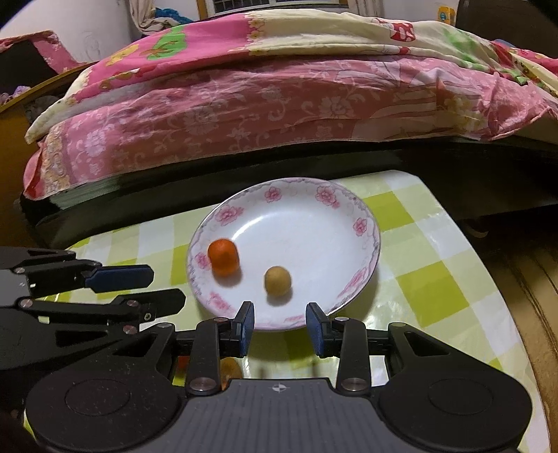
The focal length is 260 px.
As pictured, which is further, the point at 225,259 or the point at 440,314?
the point at 225,259

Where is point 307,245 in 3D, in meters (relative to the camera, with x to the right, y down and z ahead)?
(0.027, 0.000, 0.265)

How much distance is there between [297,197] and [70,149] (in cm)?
35.6

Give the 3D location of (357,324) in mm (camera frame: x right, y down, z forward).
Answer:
(30, 31, 94)

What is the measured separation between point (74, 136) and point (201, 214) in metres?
0.251

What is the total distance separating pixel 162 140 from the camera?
0.286 meters

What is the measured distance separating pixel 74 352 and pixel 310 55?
14.64 inches

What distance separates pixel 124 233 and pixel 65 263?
0.722ft

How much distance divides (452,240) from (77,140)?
1.696ft

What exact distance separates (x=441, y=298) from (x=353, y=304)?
3.33 inches

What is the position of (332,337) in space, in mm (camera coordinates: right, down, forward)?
(21, 37, 98)

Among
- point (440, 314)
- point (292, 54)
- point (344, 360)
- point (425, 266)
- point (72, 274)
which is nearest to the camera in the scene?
point (344, 360)

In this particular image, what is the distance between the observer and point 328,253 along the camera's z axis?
252 mm

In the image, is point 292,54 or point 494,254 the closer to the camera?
point 292,54

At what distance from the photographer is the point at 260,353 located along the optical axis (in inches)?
8.00

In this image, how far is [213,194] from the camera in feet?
1.097

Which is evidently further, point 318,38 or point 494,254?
point 494,254

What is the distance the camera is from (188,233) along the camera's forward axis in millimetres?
312

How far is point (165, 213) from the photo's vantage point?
34.6 cm

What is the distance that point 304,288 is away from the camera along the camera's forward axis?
0.760 feet

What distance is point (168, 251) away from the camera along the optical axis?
11.83 inches

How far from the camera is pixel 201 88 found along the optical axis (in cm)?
27.0

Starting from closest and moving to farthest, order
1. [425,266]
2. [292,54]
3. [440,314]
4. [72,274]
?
1. [72,274]
2. [440,314]
3. [425,266]
4. [292,54]
